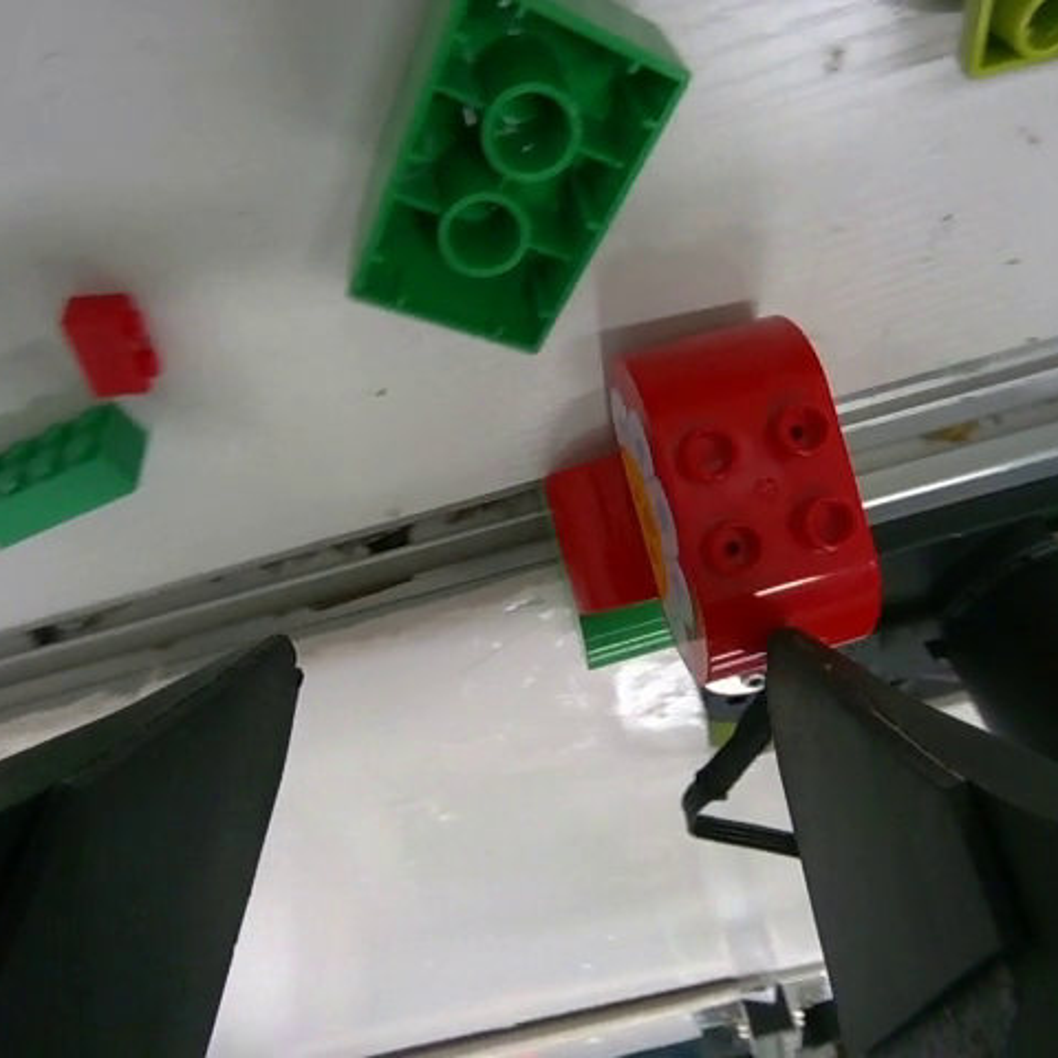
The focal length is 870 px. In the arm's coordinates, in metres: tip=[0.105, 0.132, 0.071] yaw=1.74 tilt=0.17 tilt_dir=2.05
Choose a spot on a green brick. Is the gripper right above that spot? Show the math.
Green brick: pixel (534, 111)
Where the gripper would land: (492, 444)
Offset right in the picture ≈ 0.009 m
Offset up in the picture ≈ 0.075 m
Picture right, in the arm's axes = (cos(yaw), sin(yaw)) = (cos(1.74), sin(1.74)) = (-0.168, 0.986)
Picture up, in the arm's axes = (-sin(yaw), cos(yaw)) = (-0.986, -0.168)
Move = offset right × picture right + offset up × picture up = 0.009 × (-0.168, 0.986) + 0.075 × (-0.986, -0.168) = (-0.075, -0.004) m
New position = tip + move = (0.105, 0.132) + (-0.075, -0.004) = (0.030, 0.128) m
Distance to move = √((-0.075)² + (-0.004)²) = 0.075 m
Lined up (within 0.02 m)? 0.075 ≥ 0.02, so no
